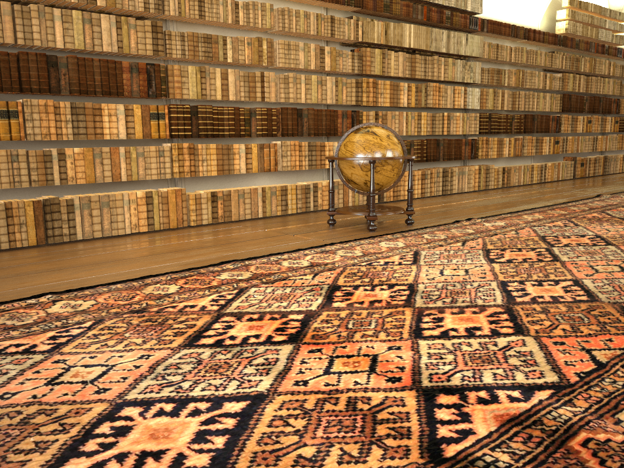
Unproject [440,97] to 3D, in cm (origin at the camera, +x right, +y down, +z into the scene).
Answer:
(272, -290, 1238)

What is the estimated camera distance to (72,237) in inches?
281

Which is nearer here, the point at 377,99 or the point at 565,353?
the point at 565,353

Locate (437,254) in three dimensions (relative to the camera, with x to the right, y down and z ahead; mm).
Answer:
(1320, 213, 6105)

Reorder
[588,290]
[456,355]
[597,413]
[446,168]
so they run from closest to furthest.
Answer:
[597,413] < [456,355] < [588,290] < [446,168]

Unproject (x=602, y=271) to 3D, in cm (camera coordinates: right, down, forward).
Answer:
(262, 34, 526)

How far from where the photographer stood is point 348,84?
10.5m

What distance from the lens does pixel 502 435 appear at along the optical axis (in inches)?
94.6

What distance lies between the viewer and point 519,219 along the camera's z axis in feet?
27.8

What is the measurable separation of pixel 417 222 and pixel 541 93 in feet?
28.1

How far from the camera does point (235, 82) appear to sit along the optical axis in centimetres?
897

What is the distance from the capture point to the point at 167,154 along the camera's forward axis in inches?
328

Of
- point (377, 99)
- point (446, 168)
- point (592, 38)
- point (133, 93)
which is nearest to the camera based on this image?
point (133, 93)

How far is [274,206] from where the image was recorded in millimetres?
9181

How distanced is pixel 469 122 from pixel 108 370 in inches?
453

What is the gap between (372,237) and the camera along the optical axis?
717 centimetres

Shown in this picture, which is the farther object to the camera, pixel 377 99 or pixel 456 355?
pixel 377 99

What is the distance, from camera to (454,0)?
12.3m

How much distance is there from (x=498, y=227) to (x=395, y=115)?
4422 millimetres

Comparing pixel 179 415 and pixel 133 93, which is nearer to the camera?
pixel 179 415

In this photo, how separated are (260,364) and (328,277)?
2.02m

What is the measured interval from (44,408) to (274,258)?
342 cm

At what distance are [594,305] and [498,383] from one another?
174 cm
